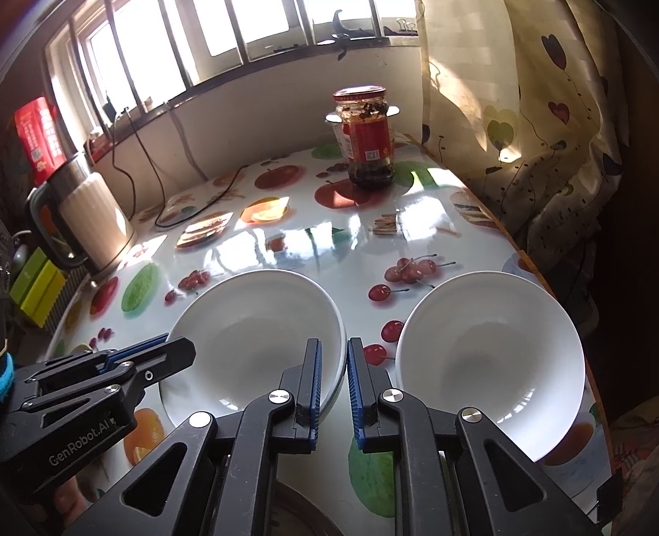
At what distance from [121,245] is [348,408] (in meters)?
0.492

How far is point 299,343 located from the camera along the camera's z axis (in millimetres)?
149

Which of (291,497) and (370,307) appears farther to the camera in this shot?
(370,307)

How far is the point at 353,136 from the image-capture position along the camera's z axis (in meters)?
0.286

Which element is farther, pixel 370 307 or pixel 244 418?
pixel 370 307

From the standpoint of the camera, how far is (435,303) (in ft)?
0.433

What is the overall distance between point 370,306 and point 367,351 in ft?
0.134

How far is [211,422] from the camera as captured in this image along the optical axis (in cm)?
6.1

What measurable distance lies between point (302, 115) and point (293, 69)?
0.108 metres

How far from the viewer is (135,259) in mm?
360

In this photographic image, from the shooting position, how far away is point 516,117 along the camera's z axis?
266 millimetres

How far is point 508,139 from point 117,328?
640 mm

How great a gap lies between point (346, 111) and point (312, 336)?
257 millimetres

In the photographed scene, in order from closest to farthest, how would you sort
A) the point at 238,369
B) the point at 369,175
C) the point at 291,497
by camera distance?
1. the point at 291,497
2. the point at 238,369
3. the point at 369,175

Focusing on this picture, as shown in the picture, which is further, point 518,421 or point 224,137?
point 224,137

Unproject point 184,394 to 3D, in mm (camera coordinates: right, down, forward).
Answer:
(-86, 74, 121)

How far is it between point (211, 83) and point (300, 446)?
0.615 meters

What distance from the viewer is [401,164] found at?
37.2cm

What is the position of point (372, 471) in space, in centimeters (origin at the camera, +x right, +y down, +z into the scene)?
(2.7, 12.6, 12.1)

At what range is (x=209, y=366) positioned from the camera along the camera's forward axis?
0.474 feet

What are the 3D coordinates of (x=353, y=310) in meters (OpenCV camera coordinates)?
(0.020, 0.035, 0.209)

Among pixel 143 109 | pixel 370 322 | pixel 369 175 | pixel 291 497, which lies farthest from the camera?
pixel 143 109

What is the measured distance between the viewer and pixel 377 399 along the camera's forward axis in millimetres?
76
